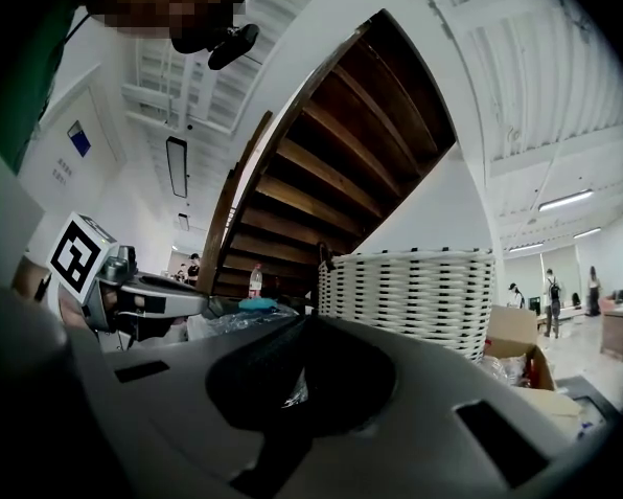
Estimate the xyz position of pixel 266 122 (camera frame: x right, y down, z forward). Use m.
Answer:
(-0.341, -0.958, 0.968)

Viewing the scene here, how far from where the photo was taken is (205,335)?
1.890 feet

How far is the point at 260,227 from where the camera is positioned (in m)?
1.193

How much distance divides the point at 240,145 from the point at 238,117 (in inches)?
12.36

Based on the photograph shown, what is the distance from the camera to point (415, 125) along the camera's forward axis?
0.877 m

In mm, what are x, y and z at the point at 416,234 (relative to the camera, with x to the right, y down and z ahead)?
(947, -124, 1277)

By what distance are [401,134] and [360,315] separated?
1429 millimetres

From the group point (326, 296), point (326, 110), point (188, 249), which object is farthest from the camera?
point (188, 249)

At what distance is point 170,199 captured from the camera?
2.623 m

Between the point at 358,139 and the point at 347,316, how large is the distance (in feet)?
3.898

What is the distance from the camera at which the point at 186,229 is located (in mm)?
3649

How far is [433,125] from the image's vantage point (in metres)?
0.915

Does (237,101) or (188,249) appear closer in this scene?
(237,101)

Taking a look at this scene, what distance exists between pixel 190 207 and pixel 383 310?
4.108m

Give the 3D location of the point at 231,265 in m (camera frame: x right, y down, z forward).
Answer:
(-0.772, 0.157, 1.426)

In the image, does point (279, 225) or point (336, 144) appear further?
point (279, 225)

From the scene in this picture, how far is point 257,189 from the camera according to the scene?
95.2 centimetres

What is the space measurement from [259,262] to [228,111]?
1536mm

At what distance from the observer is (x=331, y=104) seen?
0.737 metres

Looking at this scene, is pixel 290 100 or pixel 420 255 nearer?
pixel 420 255

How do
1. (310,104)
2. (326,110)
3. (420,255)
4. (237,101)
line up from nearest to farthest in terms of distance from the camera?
(420,255), (310,104), (326,110), (237,101)

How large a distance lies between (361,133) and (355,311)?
117.3 cm

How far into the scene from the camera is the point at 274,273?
1.710 metres
